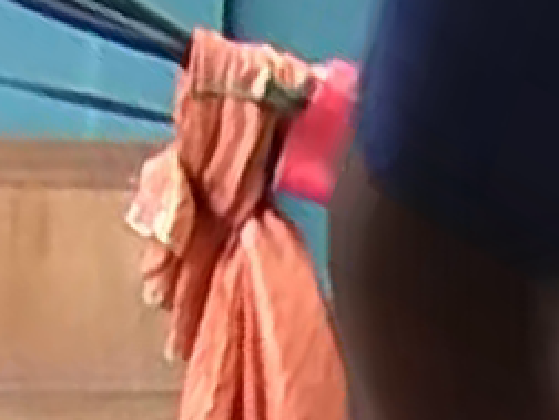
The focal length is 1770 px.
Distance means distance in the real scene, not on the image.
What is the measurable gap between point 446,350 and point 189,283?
0.986 metres

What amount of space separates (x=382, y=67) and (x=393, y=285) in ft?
0.166

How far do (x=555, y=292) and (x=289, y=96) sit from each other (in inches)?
38.88

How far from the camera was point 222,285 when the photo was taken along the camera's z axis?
4.539 feet

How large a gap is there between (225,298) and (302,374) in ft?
0.279

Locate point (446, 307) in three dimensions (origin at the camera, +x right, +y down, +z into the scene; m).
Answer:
(0.038, 0.022, 0.406)

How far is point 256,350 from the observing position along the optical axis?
1390mm

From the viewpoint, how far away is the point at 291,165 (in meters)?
1.382

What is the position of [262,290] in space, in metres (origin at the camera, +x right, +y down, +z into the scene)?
(-0.013, 0.062, 1.371)

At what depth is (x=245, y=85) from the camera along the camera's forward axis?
4.454 feet

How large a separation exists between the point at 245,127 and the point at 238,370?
0.194 metres

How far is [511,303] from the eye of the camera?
40.5 centimetres

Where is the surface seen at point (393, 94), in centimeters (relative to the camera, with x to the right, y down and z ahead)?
(2.5, -2.5, 38.9)

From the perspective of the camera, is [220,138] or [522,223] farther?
[220,138]

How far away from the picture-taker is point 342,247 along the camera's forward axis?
1.365 feet

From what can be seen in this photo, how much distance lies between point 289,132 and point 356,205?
0.966m

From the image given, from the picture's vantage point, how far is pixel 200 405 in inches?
55.46

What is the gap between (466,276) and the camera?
0.406 m

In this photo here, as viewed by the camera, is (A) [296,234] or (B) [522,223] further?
(A) [296,234]

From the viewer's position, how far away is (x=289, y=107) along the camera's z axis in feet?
4.530
